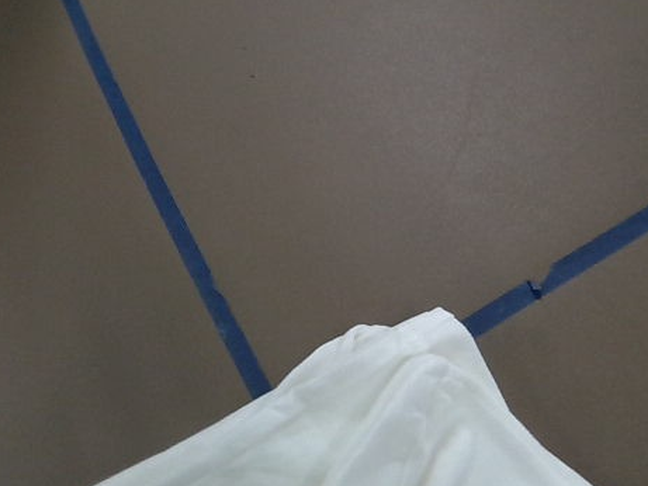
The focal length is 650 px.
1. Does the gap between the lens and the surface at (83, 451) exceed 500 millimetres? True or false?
False.
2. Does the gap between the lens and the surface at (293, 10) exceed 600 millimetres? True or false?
False.
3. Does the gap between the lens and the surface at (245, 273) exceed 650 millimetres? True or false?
False.
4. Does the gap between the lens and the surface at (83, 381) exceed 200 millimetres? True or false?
True.
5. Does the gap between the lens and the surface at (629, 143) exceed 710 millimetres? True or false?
False.
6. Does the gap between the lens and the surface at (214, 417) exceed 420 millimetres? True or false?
False.
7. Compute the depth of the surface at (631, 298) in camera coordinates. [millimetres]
Approximately 261 millimetres.
